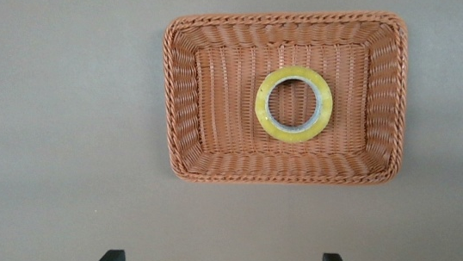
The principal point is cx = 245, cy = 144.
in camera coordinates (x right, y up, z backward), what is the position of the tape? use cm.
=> (6.2, 1.8, -50.5)
